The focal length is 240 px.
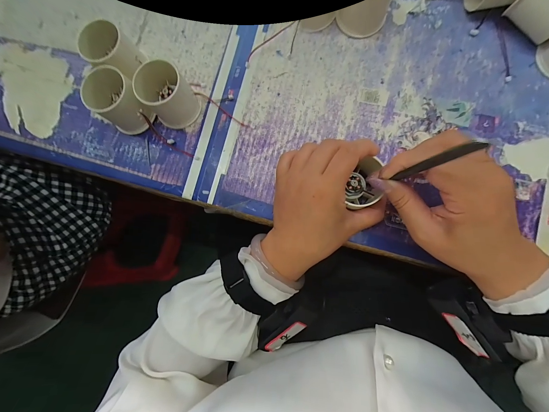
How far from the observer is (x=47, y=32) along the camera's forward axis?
32.1 cm

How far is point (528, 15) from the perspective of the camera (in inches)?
9.43

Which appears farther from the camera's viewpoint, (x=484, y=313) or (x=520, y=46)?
(x=520, y=46)

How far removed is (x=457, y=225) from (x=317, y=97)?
0.196 meters

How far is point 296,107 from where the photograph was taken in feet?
0.912

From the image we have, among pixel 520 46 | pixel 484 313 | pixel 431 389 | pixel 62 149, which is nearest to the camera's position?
pixel 431 389

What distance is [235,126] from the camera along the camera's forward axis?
0.927 ft

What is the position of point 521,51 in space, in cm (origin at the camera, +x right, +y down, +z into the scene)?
(26.9, -16.8, 25.9)

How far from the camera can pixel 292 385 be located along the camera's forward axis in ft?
0.608

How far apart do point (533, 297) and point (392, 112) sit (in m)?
0.204

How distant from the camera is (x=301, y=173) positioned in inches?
8.75

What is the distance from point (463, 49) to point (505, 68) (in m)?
0.048

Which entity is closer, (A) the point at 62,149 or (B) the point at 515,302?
(B) the point at 515,302

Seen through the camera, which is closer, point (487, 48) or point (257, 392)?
point (257, 392)

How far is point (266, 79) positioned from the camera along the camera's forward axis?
11.24 inches

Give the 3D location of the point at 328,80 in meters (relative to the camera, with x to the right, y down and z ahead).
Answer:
(0.063, -0.147, 0.279)

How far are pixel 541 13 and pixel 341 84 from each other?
0.193 metres

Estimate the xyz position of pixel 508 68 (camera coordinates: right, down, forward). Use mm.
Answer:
(255, -150, 259)

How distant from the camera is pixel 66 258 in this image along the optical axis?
438 millimetres

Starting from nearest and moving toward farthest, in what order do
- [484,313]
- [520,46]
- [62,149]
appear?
[484,313], [520,46], [62,149]

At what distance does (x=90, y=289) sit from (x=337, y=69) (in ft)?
3.097

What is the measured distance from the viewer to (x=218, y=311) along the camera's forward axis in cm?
23.1

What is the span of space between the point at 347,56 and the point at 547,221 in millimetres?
271
